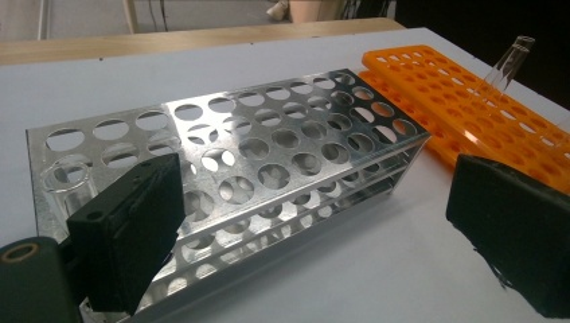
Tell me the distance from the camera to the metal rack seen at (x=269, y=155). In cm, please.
About 17.8 cm.

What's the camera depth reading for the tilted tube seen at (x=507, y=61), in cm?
Looks like 27.0 cm.

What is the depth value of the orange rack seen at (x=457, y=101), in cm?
It's roughly 31.5 cm from the lens.

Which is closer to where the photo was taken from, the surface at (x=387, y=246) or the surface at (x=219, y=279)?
The surface at (x=219, y=279), by the look of it.

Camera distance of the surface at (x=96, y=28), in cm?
It's 176.3 cm away.

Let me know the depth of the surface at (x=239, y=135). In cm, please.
Close to 18.5 cm.

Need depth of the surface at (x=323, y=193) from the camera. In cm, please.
Depth: 20.3 cm.

